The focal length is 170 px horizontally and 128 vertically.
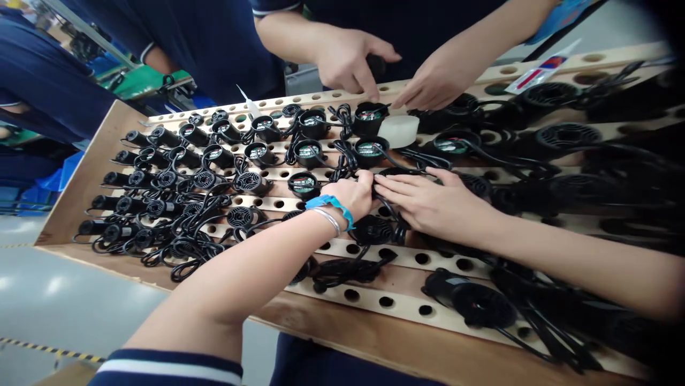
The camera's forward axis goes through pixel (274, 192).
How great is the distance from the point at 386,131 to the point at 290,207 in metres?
0.271

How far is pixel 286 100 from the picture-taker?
48.3cm

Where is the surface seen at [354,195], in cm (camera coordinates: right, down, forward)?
(11.9, 0.5, 25.1)

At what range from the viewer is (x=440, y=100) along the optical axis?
0.266m

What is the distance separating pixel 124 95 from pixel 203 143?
1.030m

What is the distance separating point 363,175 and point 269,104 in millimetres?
414

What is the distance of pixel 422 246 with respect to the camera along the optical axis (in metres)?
0.289

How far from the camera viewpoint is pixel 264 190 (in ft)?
1.284

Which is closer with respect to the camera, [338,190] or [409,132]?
[338,190]

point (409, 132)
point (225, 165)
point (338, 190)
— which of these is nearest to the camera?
point (338, 190)

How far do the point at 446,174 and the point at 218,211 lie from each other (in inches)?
16.56

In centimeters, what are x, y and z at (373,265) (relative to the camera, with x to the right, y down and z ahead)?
(17.6, 17.1, 29.8)

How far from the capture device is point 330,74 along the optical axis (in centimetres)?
30.4

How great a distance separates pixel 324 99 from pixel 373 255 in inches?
19.80

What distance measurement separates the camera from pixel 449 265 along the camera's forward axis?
0.269m

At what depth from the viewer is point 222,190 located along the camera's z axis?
435 mm

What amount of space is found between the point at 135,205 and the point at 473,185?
0.742 metres

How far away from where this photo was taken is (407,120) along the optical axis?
30.2 centimetres

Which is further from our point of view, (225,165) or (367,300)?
(225,165)

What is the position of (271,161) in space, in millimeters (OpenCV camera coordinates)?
(-6, -101, 412)

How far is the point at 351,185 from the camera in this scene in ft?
0.867

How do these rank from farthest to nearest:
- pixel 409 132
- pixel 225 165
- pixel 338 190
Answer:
pixel 225 165 → pixel 409 132 → pixel 338 190
